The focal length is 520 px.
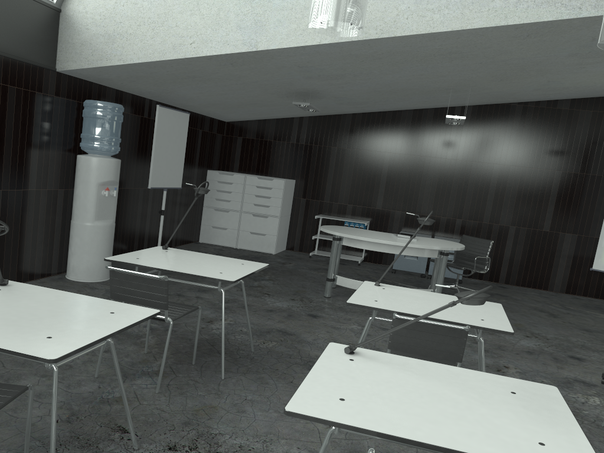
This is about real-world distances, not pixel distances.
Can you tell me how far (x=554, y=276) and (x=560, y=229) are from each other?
2.30 ft

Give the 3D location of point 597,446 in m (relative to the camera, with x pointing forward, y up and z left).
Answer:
(3.02, -1.27, -1.70)

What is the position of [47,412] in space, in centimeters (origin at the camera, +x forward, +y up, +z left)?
(266, -95, 130)

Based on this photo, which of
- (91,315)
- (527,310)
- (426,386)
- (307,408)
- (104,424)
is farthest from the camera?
(527,310)

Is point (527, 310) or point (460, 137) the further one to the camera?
point (460, 137)

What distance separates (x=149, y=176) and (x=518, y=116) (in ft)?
17.3

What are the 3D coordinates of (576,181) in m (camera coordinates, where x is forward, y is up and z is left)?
(7.48, 0.64, -3.93)

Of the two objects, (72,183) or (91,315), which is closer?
(91,315)

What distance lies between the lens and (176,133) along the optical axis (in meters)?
6.38

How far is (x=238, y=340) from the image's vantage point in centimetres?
406

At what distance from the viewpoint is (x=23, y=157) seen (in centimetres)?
464

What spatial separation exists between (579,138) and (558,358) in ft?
13.5

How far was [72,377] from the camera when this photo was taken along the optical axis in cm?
308

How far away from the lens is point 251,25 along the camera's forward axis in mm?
4386

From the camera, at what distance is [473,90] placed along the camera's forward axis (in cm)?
655

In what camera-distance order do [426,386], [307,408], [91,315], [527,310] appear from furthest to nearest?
[527,310] → [91,315] → [426,386] → [307,408]

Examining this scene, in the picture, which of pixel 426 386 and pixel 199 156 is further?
pixel 199 156

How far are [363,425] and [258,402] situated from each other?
164 cm

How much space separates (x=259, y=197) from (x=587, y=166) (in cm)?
493

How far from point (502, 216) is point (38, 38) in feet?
20.9

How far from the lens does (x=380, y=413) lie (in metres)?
1.62

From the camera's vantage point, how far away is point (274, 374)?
3486 mm

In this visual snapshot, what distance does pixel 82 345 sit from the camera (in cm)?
187
